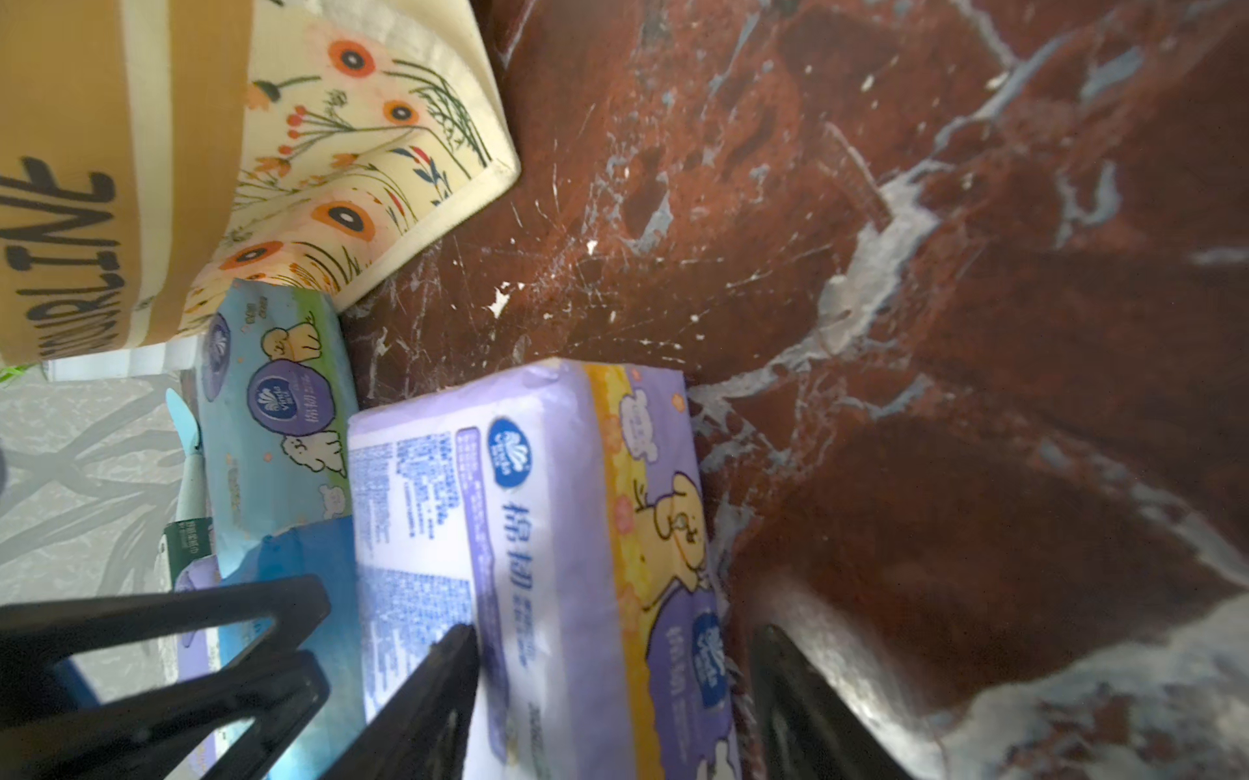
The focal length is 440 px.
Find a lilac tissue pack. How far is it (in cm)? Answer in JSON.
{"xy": [527, 494], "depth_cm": 8.6}
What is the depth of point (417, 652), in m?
0.111
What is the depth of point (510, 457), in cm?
8.8
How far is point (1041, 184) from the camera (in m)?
0.082
